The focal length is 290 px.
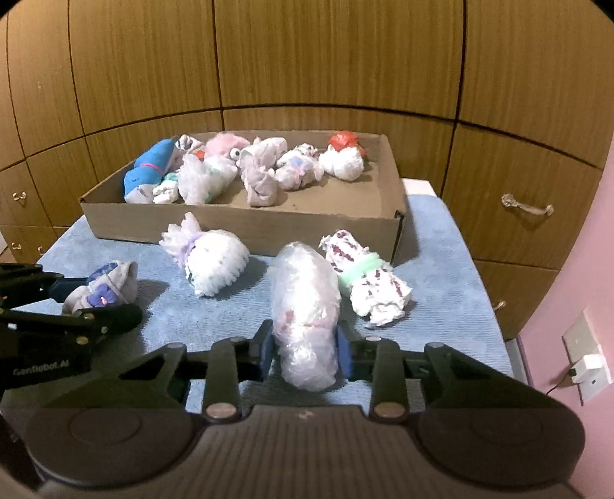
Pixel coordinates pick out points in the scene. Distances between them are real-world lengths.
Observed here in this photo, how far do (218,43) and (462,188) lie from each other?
1.332ft

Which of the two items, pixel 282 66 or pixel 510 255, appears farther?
pixel 510 255

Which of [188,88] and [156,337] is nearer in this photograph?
[156,337]

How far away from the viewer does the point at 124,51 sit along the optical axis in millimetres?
290

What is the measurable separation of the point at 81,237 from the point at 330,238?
28.7cm

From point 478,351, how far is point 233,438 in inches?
5.98

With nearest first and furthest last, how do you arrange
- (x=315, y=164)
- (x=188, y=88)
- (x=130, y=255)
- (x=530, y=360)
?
(x=130, y=255)
(x=315, y=164)
(x=188, y=88)
(x=530, y=360)

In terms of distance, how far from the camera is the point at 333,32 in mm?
271

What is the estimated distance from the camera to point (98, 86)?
1.076 ft

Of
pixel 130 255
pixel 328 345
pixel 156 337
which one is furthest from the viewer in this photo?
pixel 130 255

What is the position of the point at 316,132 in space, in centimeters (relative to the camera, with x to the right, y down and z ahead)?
(0.9, -17.2, 35.8)

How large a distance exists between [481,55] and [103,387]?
0.449m

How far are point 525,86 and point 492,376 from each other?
415 mm

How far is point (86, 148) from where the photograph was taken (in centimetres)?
41.0

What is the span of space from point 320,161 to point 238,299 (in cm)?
20.8

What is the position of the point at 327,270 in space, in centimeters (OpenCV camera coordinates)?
(0.8, 0.5, 13.8)

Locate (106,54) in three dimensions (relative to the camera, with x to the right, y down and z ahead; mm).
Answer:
(-339, -344, 291)

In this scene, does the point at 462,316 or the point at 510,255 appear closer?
the point at 462,316

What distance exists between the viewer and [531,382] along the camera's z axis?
462 mm

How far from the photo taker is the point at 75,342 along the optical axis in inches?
4.16

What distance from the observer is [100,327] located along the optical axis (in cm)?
12.5

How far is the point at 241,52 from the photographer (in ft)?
0.983

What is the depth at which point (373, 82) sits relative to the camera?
12.09 inches
